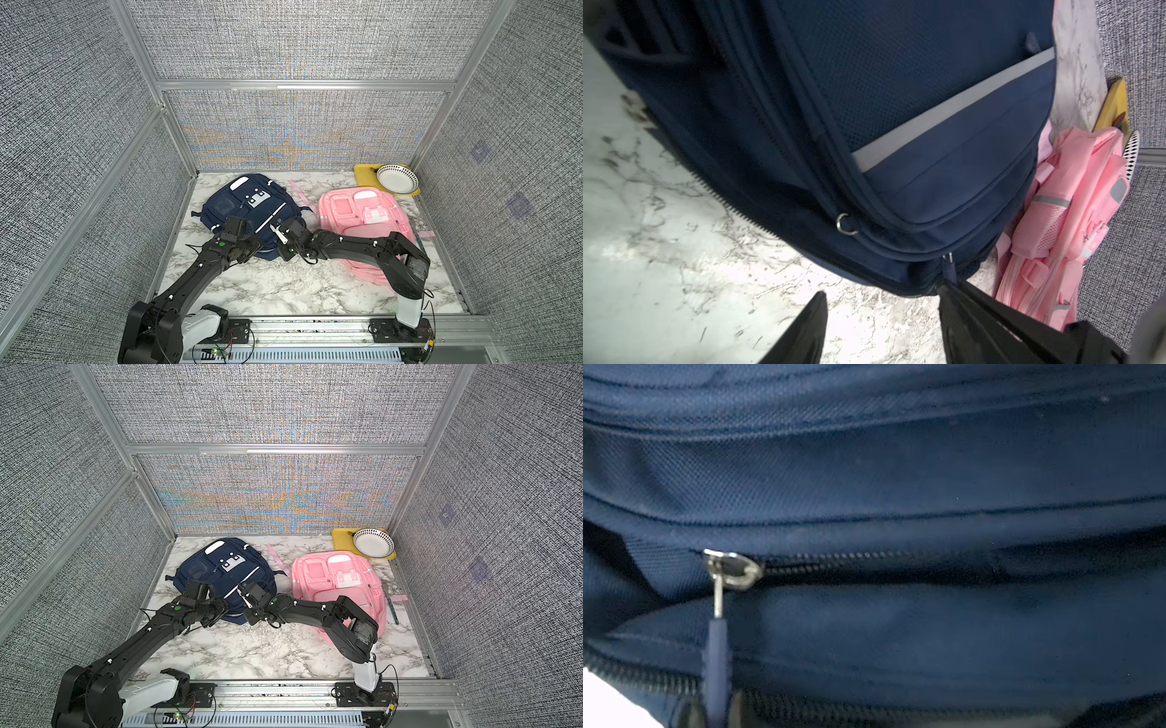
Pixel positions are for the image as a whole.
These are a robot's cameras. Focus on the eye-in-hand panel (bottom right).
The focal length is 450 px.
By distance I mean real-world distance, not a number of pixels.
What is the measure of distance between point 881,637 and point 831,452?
4.1cm

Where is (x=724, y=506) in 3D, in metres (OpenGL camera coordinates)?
(-0.032, 0.007, -0.092)

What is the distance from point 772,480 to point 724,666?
3.7 cm

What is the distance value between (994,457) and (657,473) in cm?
6.9

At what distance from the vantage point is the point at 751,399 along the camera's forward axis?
0.08 meters

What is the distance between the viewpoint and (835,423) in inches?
3.55

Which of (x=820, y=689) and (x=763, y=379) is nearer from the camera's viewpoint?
(x=763, y=379)

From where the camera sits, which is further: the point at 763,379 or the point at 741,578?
the point at 741,578

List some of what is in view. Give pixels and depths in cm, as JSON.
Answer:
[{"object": "silver zipper slider", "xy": [731, 569], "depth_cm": 10.6}]

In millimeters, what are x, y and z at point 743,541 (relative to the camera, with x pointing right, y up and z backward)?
(-28, 1, -95)

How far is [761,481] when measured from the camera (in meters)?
0.09

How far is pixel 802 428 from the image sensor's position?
0.09m

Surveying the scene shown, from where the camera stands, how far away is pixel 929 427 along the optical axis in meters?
0.10

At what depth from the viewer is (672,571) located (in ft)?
0.36

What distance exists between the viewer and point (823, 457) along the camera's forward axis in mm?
94

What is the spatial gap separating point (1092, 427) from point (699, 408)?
7.5cm

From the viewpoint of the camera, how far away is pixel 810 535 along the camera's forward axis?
9.5cm
